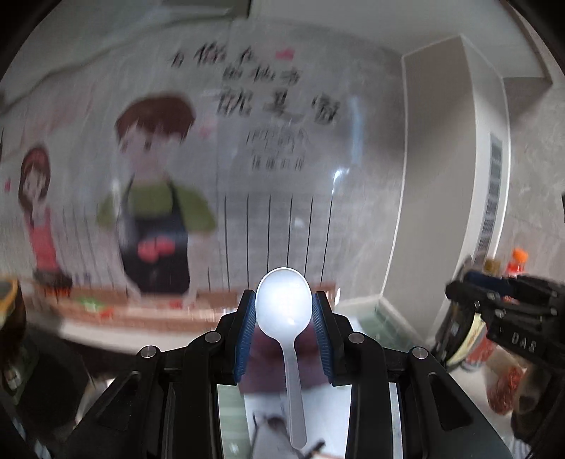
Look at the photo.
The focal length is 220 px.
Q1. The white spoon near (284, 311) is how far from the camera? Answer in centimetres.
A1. 13.0 centimetres

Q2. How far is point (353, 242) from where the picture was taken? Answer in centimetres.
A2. 46.4 centimetres

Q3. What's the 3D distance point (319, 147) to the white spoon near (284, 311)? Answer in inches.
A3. 13.2 inches

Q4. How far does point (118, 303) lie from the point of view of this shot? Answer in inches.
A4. 15.6 inches

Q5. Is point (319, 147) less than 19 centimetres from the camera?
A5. nope

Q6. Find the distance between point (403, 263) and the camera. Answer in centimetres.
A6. 45.6 centimetres

